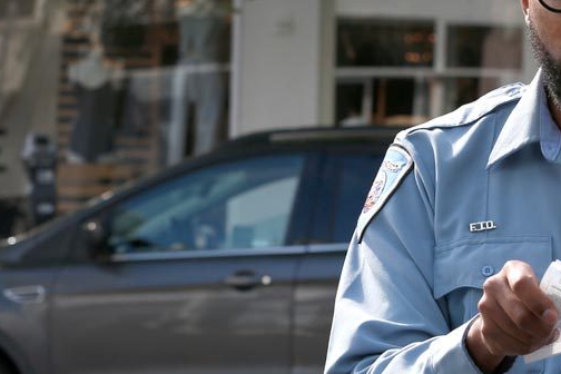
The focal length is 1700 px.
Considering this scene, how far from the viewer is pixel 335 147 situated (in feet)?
26.5

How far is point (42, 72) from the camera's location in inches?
549

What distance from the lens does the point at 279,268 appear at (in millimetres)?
7941

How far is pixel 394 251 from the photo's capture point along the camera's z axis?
267 centimetres

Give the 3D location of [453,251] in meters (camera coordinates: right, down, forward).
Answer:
(0.27, 0.10, 2.66)

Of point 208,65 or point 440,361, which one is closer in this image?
point 440,361

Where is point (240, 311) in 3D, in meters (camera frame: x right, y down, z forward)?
(-0.19, 0.58, 7.97)

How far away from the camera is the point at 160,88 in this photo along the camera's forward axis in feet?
45.2

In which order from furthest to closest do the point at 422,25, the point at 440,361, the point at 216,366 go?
the point at 422,25, the point at 216,366, the point at 440,361

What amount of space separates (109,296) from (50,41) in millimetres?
6096

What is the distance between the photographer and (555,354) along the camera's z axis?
7.63ft

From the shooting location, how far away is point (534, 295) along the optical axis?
214 cm

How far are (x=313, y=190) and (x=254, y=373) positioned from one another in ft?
2.96

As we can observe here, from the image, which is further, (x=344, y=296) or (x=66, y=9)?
(x=66, y=9)

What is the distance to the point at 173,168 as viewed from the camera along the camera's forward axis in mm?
8283

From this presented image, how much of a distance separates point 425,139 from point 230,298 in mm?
5279

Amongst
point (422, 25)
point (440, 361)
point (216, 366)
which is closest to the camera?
point (440, 361)

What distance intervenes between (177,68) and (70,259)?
5.57 m

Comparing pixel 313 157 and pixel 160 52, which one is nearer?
pixel 313 157

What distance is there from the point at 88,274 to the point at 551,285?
6.20 m

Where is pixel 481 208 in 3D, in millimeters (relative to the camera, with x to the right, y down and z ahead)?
(317, 34, 2681)

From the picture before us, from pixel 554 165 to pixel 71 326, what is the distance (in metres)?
5.77

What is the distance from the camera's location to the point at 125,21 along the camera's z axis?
1380 centimetres
